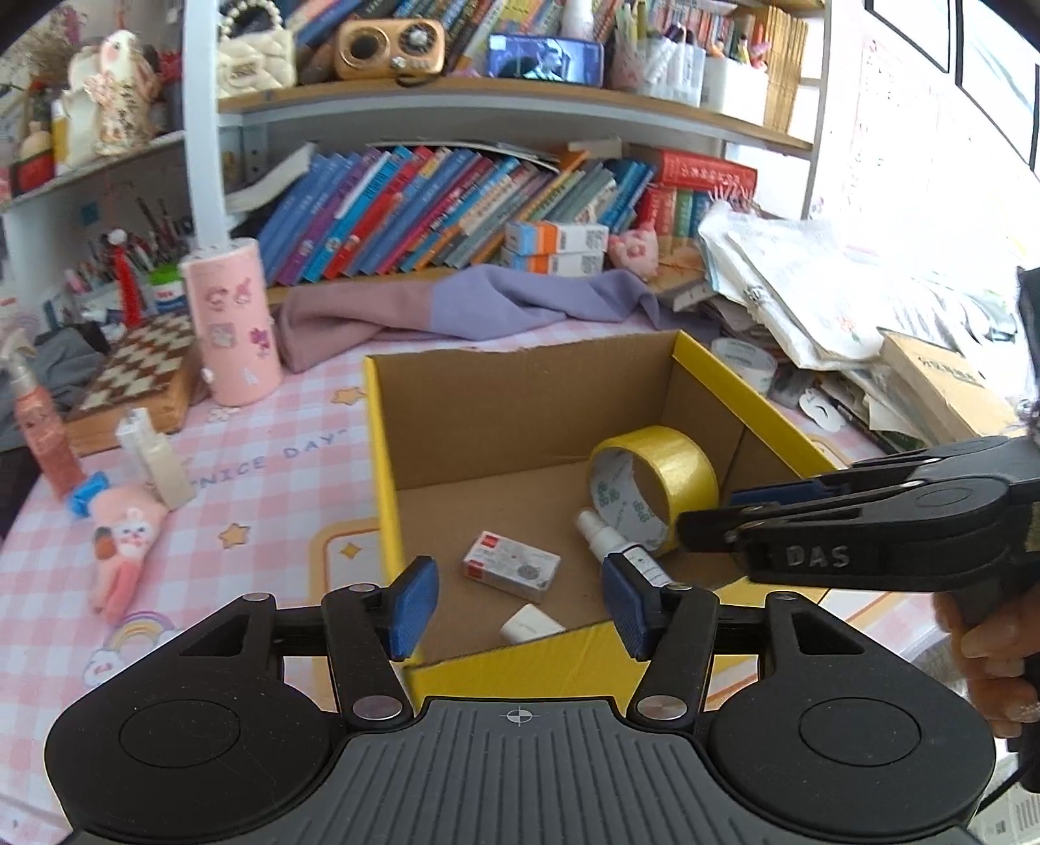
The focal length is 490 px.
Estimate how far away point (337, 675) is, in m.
0.066
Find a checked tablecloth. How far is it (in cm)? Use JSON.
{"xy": [280, 481], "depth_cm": 36.7}
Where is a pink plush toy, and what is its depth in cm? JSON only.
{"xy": [127, 553], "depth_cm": 25.0}
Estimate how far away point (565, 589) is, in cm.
30.5
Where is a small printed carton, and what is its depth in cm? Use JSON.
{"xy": [511, 564], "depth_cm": 29.8}
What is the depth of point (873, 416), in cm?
45.8
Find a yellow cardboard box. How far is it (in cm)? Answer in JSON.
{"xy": [384, 481], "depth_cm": 20.7}
